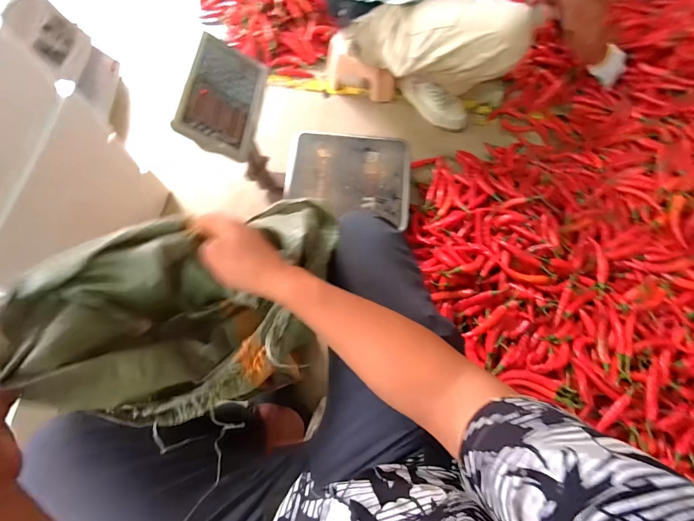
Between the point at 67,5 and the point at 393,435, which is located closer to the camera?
the point at 393,435

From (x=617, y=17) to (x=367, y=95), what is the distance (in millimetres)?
886

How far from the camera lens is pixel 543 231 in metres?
0.906

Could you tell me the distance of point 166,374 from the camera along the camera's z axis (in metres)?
0.416

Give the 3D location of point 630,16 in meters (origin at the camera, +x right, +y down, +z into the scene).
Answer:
(0.921, -0.793, 1.147)

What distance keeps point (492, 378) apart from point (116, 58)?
58.85 inches

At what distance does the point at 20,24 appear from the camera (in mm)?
927

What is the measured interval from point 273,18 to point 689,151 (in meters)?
1.236

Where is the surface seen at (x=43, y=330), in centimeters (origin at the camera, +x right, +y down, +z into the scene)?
(-30.6, 7.0, 35.6)

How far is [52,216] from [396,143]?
0.807 metres

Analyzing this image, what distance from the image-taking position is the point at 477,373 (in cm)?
34.9

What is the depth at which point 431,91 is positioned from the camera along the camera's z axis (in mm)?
1074

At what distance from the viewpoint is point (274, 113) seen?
1.182m

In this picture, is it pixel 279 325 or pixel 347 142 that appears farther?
pixel 347 142

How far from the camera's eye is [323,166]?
3.302 ft

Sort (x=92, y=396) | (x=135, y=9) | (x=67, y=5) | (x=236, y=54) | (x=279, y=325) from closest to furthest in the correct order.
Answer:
(x=92, y=396)
(x=279, y=325)
(x=236, y=54)
(x=67, y=5)
(x=135, y=9)

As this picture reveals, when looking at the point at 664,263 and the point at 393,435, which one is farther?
the point at 664,263

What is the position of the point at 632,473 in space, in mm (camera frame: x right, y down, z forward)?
(160, 119, 198)

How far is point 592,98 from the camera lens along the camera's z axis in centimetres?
110.1

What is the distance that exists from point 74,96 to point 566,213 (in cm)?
117.3

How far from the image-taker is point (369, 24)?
86.8 centimetres

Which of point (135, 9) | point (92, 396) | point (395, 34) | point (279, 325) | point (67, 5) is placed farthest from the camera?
point (135, 9)

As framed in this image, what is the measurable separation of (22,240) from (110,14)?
3.089ft
